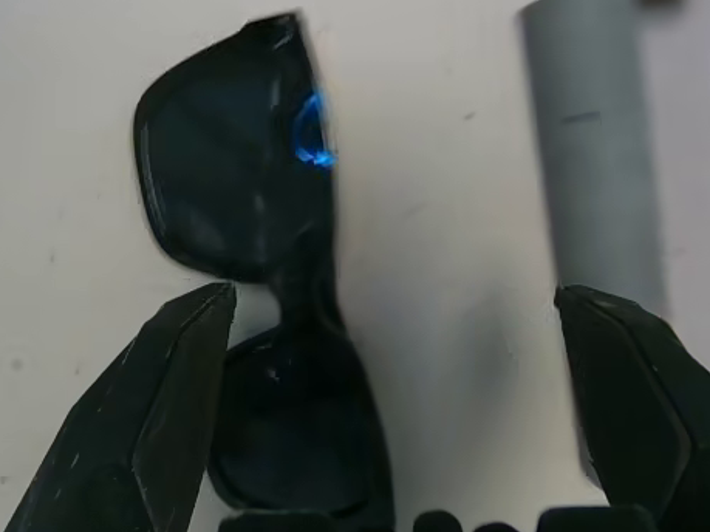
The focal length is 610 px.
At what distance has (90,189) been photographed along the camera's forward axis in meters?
0.15

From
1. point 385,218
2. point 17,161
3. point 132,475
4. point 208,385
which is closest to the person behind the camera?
point 132,475

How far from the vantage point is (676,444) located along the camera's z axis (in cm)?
8.0

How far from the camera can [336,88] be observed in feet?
0.54

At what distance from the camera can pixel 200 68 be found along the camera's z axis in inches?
5.83

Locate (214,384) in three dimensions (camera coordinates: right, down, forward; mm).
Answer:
(-25, 21, 108)

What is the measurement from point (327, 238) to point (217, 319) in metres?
0.06

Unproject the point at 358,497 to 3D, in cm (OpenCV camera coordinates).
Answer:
(0.1, 6.5, 17.3)

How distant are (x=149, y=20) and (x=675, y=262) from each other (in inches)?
6.92

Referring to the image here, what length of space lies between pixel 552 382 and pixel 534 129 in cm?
8.1

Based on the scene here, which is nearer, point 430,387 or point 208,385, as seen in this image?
point 208,385

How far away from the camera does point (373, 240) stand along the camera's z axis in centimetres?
17.5

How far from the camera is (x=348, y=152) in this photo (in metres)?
0.17

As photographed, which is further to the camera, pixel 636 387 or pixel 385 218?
pixel 385 218

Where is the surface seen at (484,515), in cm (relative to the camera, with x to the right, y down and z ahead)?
(4.2, 8.1, 20.1)

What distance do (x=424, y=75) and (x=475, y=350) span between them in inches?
3.29

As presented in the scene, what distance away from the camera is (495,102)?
0.18 m

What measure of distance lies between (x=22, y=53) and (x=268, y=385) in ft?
0.34

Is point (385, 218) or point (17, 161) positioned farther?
point (385, 218)

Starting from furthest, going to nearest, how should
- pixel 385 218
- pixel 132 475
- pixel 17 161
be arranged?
pixel 385 218, pixel 17 161, pixel 132 475

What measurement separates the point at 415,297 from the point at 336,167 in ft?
0.15

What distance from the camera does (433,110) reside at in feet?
0.57

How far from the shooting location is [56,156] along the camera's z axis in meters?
0.15
